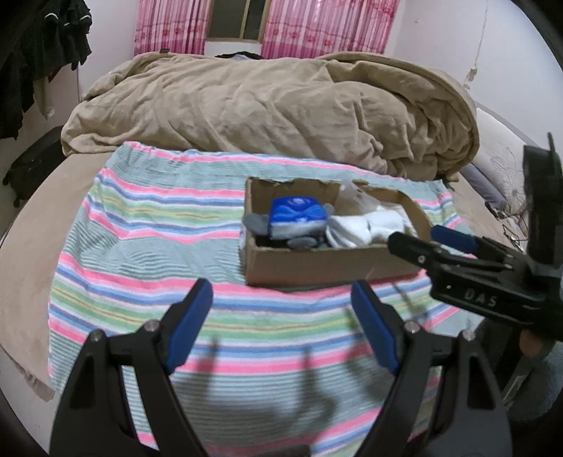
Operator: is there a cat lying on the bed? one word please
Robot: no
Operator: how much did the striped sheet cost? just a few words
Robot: can't tell from the photo
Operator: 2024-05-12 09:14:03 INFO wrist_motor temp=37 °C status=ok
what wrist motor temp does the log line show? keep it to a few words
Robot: 37 °c
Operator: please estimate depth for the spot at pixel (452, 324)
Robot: 23.5 cm.
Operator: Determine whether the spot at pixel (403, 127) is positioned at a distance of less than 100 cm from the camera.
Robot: Yes.
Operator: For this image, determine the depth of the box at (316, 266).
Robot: 21.0 cm.
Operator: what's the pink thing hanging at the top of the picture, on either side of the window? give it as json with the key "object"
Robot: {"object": "curtain"}
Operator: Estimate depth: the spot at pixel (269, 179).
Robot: 27.8 cm.
